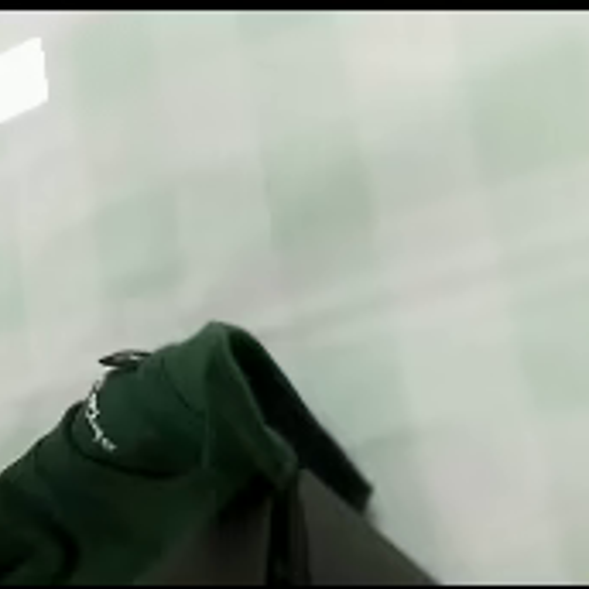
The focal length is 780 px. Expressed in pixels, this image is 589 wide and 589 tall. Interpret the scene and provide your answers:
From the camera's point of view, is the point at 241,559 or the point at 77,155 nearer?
the point at 241,559

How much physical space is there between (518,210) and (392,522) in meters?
0.120

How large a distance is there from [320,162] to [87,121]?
0.368 feet

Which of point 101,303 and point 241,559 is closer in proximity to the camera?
point 241,559

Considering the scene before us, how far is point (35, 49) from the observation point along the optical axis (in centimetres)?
36.6

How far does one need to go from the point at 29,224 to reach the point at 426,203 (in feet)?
0.589

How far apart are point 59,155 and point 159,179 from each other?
0.178ft

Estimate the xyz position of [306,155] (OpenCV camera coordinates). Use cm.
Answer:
(0.5, -5.5, 31.3)

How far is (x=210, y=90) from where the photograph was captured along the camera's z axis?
0.332 m

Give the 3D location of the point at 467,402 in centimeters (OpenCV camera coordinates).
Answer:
(6.1, 3.8, 27.6)

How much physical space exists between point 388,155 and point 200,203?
80 mm

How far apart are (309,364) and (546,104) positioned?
0.411 feet

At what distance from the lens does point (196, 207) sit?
326 millimetres

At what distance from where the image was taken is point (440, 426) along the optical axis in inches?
10.96

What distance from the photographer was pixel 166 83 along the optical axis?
34.0cm

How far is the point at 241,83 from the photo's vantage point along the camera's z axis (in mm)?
326

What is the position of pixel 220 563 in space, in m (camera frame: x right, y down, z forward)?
(-0.013, 0.047, 0.135)

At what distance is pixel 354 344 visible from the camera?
29.4 cm

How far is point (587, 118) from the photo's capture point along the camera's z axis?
0.899 feet

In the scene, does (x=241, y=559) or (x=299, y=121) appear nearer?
(x=241, y=559)

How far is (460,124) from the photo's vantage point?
0.958ft
